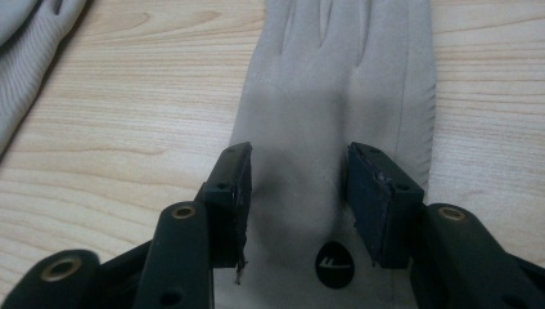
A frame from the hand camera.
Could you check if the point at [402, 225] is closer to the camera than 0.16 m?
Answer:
yes
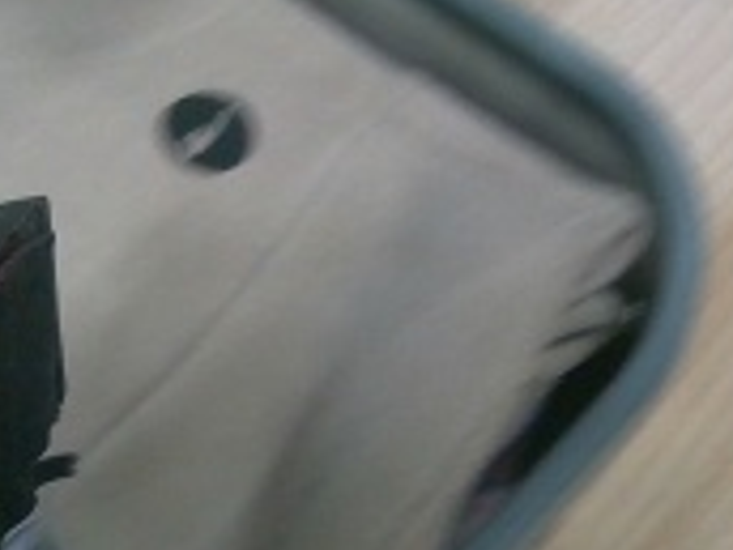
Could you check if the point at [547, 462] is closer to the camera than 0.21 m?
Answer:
yes
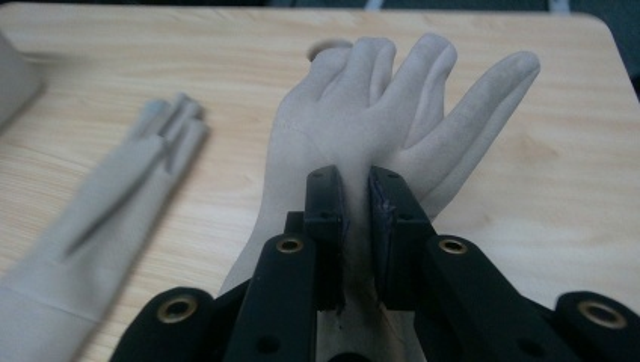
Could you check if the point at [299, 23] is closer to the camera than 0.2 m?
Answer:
no
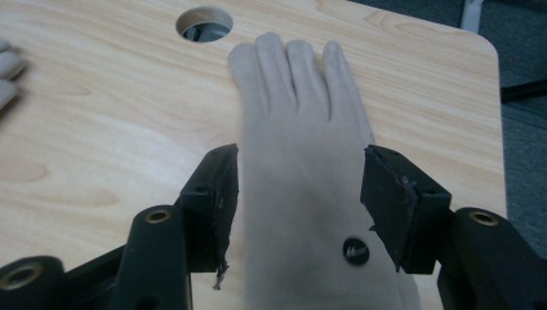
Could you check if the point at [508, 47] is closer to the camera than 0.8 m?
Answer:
no
